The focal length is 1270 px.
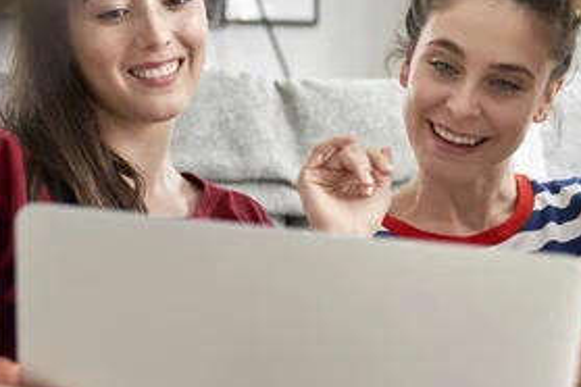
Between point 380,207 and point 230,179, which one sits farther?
point 230,179

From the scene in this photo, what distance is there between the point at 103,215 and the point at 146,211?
2.02 ft

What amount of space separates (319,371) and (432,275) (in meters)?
0.09

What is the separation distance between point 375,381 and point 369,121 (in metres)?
1.84

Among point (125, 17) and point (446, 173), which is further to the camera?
point (446, 173)

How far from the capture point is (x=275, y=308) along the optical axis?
29.9 inches

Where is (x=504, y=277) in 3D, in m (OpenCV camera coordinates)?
(0.13, 0.05, 0.74)

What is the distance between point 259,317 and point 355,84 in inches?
76.0

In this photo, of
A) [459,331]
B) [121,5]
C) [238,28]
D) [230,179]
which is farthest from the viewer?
[238,28]

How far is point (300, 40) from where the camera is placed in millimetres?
5045

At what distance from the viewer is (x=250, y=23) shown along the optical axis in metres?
4.73

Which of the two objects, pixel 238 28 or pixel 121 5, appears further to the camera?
pixel 238 28

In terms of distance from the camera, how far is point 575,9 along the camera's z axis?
5.54ft

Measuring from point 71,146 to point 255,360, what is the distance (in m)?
0.56

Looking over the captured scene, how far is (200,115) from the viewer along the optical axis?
248 centimetres

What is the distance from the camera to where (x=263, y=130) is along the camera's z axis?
2494 mm

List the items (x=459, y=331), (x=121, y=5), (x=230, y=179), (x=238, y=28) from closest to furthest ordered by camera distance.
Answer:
(x=459, y=331) < (x=121, y=5) < (x=230, y=179) < (x=238, y=28)

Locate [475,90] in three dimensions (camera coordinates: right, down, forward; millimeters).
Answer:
(234, -130, 1602)

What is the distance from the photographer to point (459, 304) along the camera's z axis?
0.75 meters

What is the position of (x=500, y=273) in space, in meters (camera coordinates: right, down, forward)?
(0.12, 0.05, 0.74)

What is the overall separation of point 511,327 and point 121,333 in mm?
237

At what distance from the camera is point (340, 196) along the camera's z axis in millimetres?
1480

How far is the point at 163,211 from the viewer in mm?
1401
